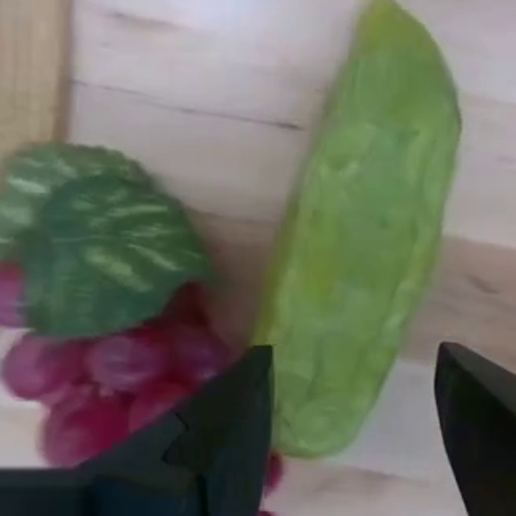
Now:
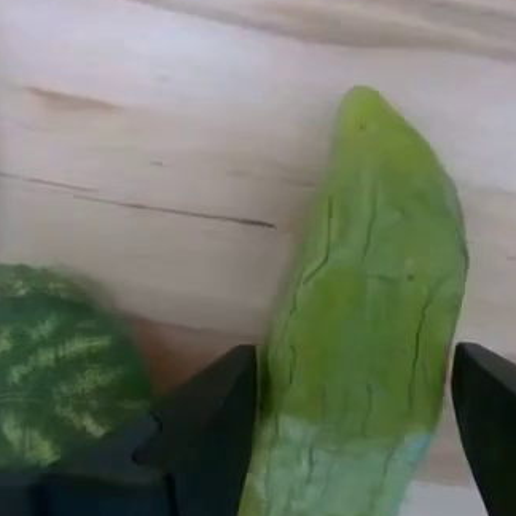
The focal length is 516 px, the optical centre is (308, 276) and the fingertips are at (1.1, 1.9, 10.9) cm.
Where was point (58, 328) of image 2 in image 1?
[126, 196]
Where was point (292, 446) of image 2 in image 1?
[312, 275]
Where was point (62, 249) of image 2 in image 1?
[127, 145]
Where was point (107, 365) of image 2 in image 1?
[166, 224]
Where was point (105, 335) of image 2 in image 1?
[164, 204]
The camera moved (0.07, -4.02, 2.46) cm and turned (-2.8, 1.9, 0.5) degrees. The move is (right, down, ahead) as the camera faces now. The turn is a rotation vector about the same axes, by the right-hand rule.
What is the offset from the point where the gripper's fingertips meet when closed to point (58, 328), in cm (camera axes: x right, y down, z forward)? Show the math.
In image 1: (126, 196)
Lens distortion: small
With the camera's turn undone = (126, 196) rotated by (2.8, -1.9, -0.5) degrees = (104, 170)
Disparity in y = 170 − 328 = -158 px
Pixels from centre = 170 − 276 = -106 px
Depth = (focal length × move down − pixels from centre × move ahead) ÷ disparity = (516 × (-4.02) − (-106) × 2.46) ÷ (-158) = (-2074.32 − (-260.76)) ÷ (-158) = -1813.56 ÷ (-158) = 11.5 cm
Right of the camera = (x − centre x) × depth ÷ focal length = (58 − 308) × 11.5 ÷ 516 = -5.6 cm
Down from the camera = (y − centre y) × depth ÷ focal length = (328 − 276) × 11.5 ÷ 516 = 1.2 cm
From the fingertips = (right, down, depth) − fingertips = (-5.6, 1.2, 11.5) − (1.1, 1.9, 10.9) = (-6.7, -0.7, 0.6) cm
Between the fingers? no
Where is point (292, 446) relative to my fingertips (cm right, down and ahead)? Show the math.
In image 1: (312, 275)
Lens distortion: small
With the camera's turn undone = (312, 275) rotated by (2.8, -1.9, -0.5) degrees = (295, 250)
Disparity in y = 250 − 446 = -196 px
Pixels from centre = 250 − 276 = -26 px
Depth = (focal length × move down − pixels from centre × move ahead) ÷ disparity = (516 × (-4.02) − (-26) × 2.46) ÷ (-196) = (-2074.32 − (-63.96)) ÷ (-196) = -2010.36 ÷ (-196) = 10.3 cm
Right of the camera = (x − centre x) × depth ÷ focal length = (292 − 308) × 10.3 ÷ 516 = -0.3 cm
Down from the camera = (y − centre y) × depth ÷ focal length = (446 − 276) × 10.3 ÷ 516 = 3.4 cm
From the fingertips = (right, down, depth) − fingertips = (-0.3, 3.4, 10.3) − (1.1, 1.9, 10.9) = (-1.4, 1.5, -0.6) cm
Between the fingers? maybe
